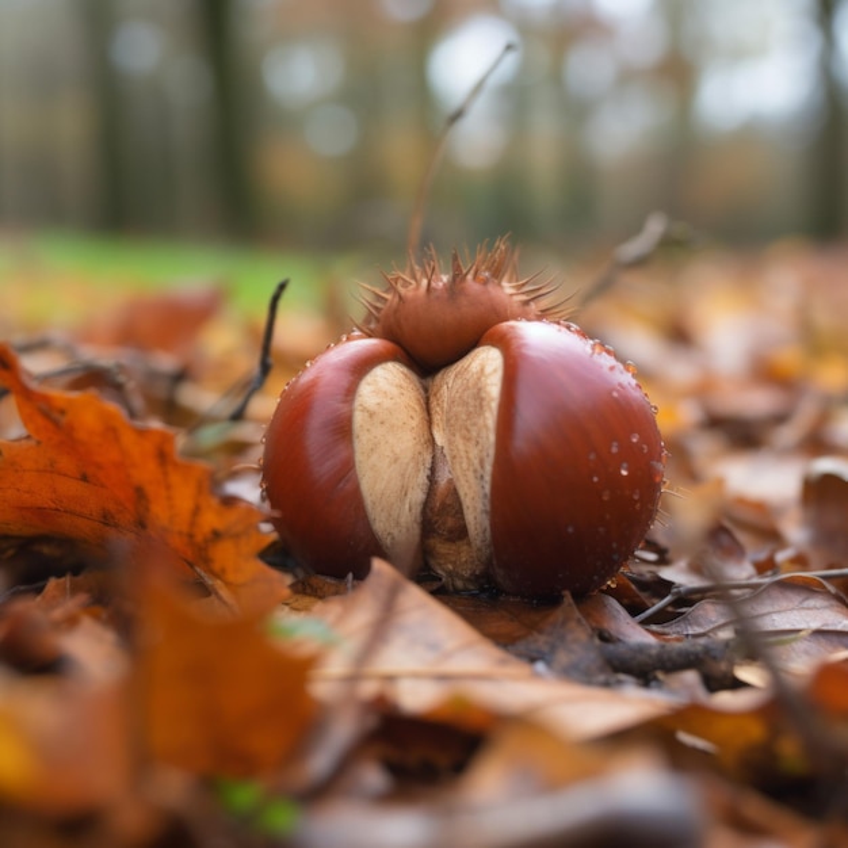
For the log: distance between the chestnut @ (466, 442) and the chestnut shell @ (568, 462) in m? about 0.015 meters
Quick one: depth of the fallen leaf @ (454, 665) in m? about 0.177 meters
What's the depth to the cream colored hilum @ (470, 436) in m? about 0.197 meters
Which of the chestnut @ (466, 442) and the dry curled leaf @ (216, 686) is the camera farther from? the chestnut
Depth of the chestnut shell @ (568, 462) from the viewer in m? about 0.190 meters
how far away is point (431, 309) from the camera in this shot
(in m) about 0.205 meters
What depth would a depth sensor at the camera report for point (472, 432) in m? about 0.197 meters
